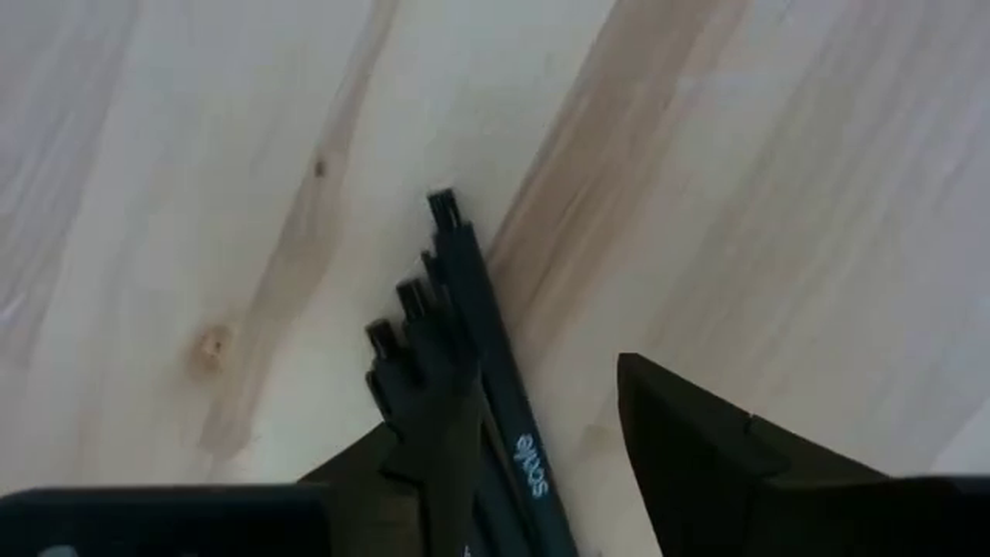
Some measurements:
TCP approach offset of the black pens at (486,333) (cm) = 1.7
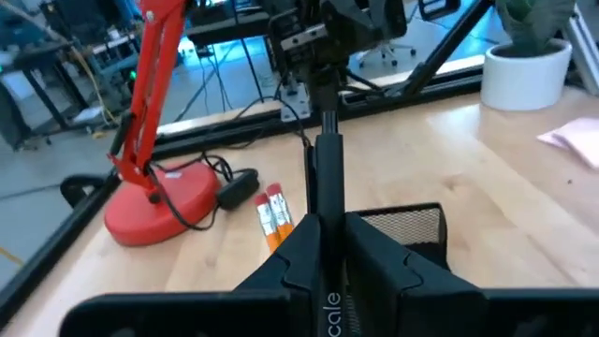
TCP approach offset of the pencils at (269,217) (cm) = 2.8
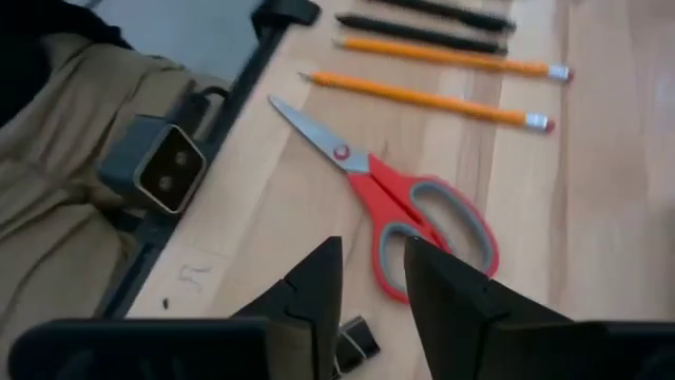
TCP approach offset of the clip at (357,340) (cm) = 3.9
